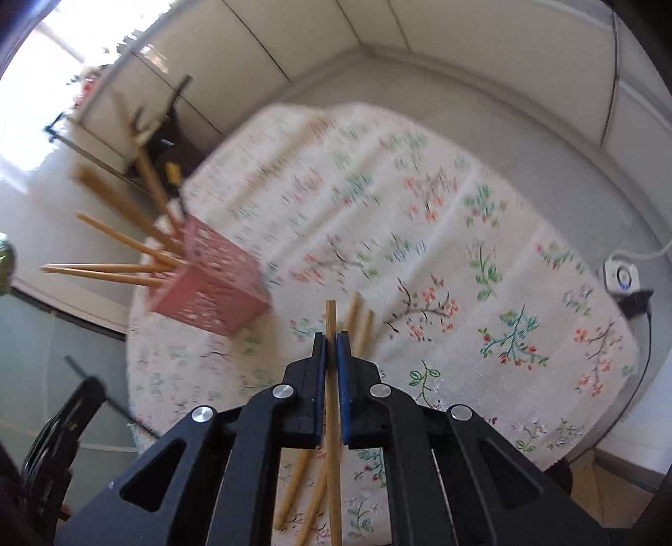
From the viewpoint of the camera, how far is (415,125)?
0.259 meters

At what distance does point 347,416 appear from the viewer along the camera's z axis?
0.069m

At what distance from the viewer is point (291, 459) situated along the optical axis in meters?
0.182

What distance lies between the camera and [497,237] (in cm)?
17.3

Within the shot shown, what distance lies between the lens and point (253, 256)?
291mm

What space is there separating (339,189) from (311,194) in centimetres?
3.7

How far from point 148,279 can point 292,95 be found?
1.195m

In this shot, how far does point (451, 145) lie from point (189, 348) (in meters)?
0.394

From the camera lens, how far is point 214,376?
0.254m

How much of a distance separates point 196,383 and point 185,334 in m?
0.072

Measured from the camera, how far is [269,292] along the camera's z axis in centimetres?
25.9

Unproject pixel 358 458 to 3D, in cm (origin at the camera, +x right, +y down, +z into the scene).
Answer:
(2.0, 13.7, 16.1)

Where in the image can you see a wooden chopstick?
(333, 420)

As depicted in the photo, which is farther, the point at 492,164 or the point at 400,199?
the point at 492,164

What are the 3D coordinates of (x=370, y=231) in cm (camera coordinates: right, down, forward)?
(3.5, -4.2, 23.1)

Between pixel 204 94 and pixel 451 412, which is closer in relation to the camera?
pixel 451 412

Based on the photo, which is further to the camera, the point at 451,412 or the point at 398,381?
the point at 398,381

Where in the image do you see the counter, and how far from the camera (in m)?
(483, 261), 0.174 m

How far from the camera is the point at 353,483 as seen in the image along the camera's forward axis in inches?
6.03
